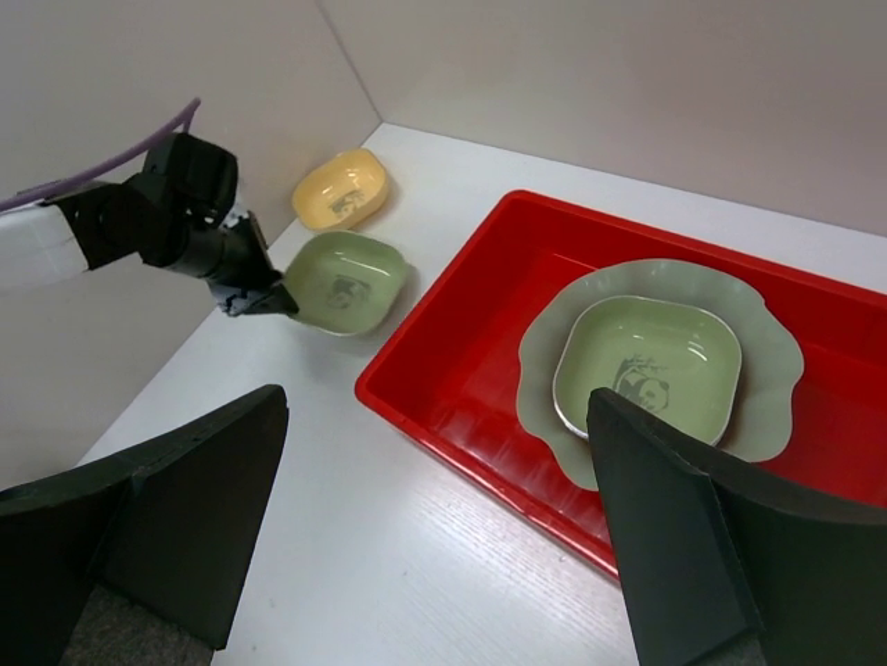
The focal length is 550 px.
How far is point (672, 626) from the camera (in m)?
0.090
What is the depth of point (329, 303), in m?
0.684
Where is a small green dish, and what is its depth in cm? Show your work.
Location: (347, 278)
Edge pixels: (291, 263), (394, 301)
Apparent size = sqrt((394 - 291)^2 + (301 - 263)^2) = 110 px
Physical size ≈ 13.7 cm
Distance from the camera = focal length * physical size / apparent size = 550 * 13.7 / 110 = 68.5 cm
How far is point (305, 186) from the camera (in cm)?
83.0
